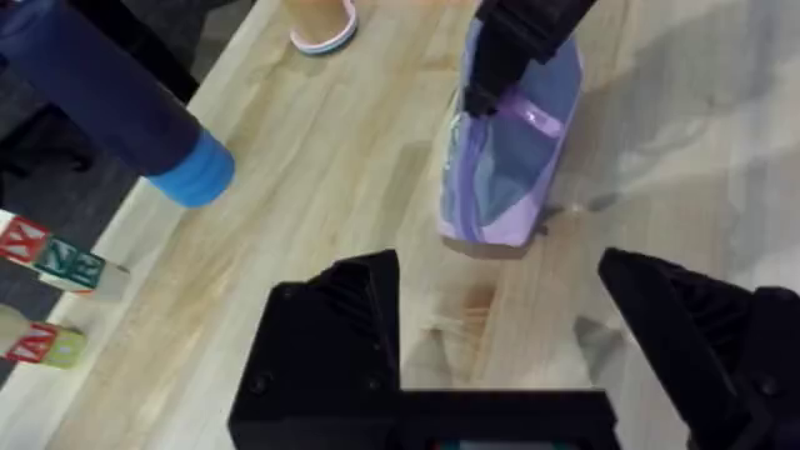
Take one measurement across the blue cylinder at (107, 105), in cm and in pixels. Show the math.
Actual span ~ 6.8 cm
Endpoints: (85, 131), (141, 67)
Span in the image = sqrt((141 - 85)**2 + (131 - 67)**2) = 85 px
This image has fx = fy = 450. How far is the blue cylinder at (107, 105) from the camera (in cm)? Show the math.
Depth = focal length * actual span / span in the image = 450 * 6.8 / 85 = 36.0 cm
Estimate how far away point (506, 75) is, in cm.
20.7
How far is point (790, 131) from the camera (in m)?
0.334
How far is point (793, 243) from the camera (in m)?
0.299
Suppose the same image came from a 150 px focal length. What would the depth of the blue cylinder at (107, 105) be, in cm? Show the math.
Depth = focal length * actual span / span in the image = 150 * 6.8 / 85 = 12.0 cm
